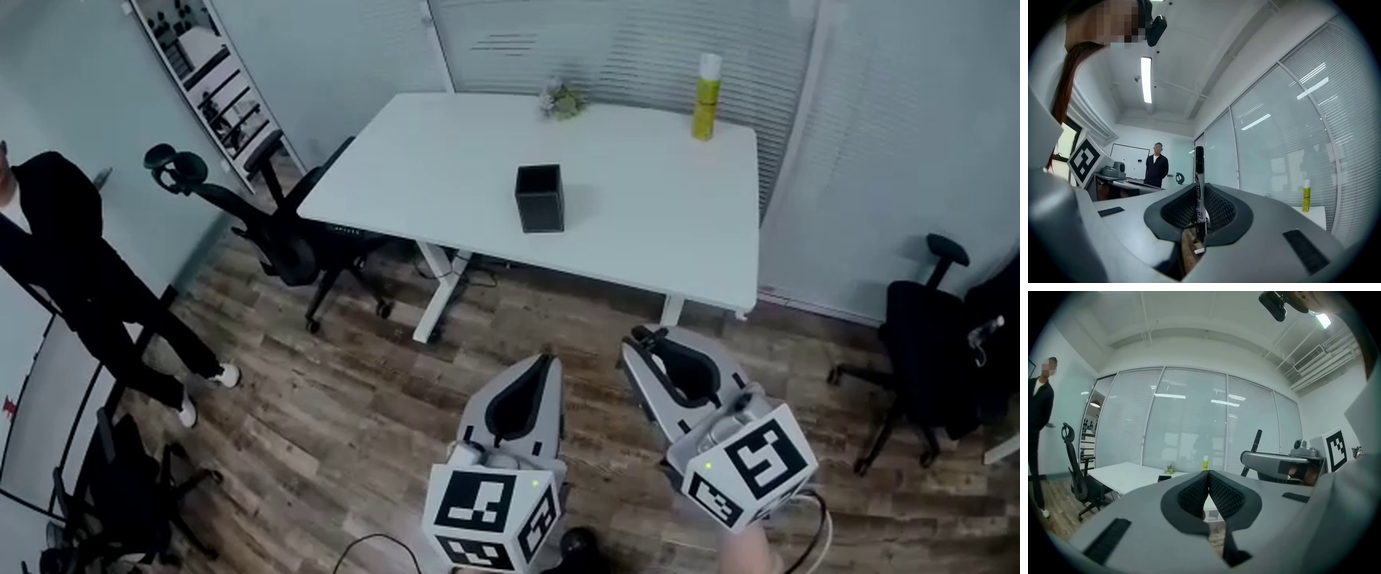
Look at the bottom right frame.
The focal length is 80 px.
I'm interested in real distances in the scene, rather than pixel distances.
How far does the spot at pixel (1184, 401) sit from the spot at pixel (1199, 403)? Approx. 21.2 cm
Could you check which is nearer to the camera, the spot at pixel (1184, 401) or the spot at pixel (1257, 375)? The spot at pixel (1184, 401)
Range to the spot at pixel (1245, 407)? Approx. 123.2 cm
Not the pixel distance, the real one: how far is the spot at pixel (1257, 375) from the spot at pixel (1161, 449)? Approx. 223.0 cm
